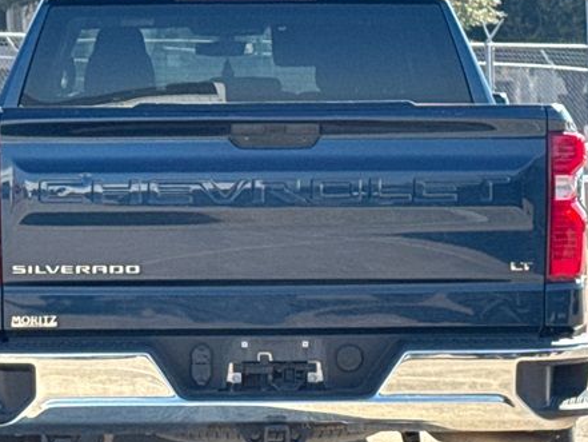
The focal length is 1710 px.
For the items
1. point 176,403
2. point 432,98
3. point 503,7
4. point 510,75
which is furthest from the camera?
point 503,7

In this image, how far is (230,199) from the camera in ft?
17.4

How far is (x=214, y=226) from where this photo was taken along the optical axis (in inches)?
208

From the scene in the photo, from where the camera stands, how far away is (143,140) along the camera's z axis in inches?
208

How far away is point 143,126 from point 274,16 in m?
1.45

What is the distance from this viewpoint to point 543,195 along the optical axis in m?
5.38

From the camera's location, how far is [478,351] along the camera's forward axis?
210 inches

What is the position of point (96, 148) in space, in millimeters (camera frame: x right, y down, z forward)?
(-608, -222, 5274)

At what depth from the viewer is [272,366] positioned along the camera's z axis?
536 cm

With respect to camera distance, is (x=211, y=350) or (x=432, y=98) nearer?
(x=211, y=350)

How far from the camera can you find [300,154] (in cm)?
533

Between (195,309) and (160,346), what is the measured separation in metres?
0.16

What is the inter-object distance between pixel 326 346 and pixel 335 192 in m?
0.48

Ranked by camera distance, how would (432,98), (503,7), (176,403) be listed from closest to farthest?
(176,403) < (432,98) < (503,7)

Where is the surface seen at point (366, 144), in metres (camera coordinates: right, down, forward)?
(0.22, -0.24, 5.34)

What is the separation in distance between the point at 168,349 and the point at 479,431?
3.37 feet

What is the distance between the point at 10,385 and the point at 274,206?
1.00m

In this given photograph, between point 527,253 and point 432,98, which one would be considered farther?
point 432,98

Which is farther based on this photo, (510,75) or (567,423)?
(510,75)

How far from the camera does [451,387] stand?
17.6 feet

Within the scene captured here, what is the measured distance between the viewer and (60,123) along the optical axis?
5.24m

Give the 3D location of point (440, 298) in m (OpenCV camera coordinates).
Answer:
(0.46, 0.24, 5.34)

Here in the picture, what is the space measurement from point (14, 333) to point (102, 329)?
0.28 m
